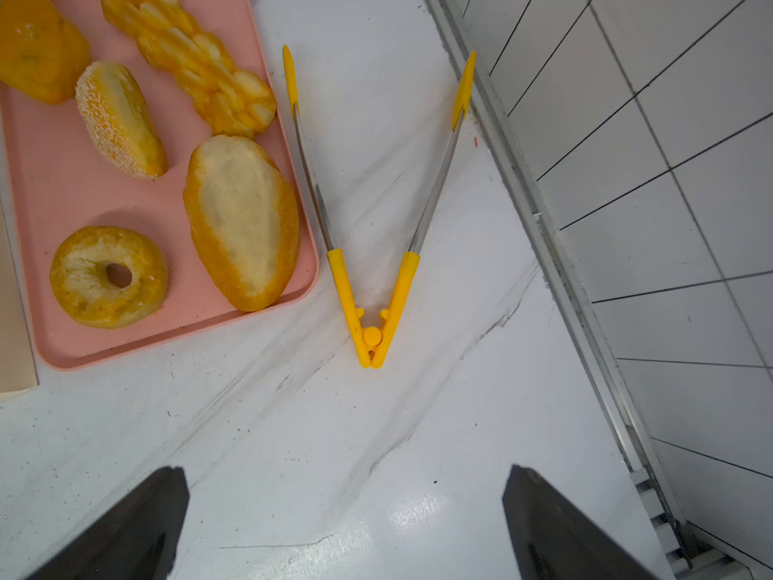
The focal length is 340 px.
Determine the left-right offset of the braided loaf from the fingertips. Report lengths in millimetres.

145 millimetres to the left

whats the distance to the big bun from the gripper fingers
Report lengths in millimetres.

about 218 millimetres

The gripper must shift which way to line up with the pink tray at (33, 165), left or right?

left

Tell me whether the jaws would still fall short of the pink tray once pushed 130 millimetres along their axis. True or false?

true

Is the gripper going to be short of the braided loaf even after moving 160 millimetres in the direction it points? True or false?

true

